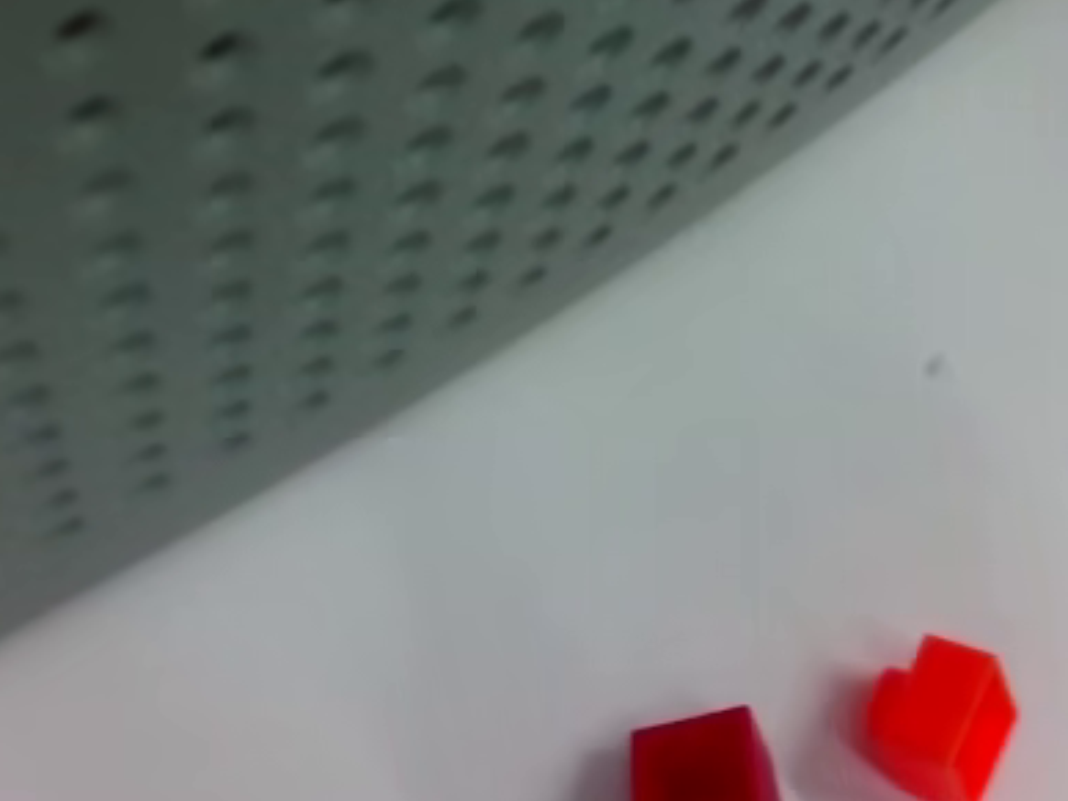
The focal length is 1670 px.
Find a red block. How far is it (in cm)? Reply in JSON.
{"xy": [942, 714], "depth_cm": 20.7}
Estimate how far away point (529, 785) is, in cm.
21.3
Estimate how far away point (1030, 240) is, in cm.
25.4
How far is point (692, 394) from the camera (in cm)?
23.8
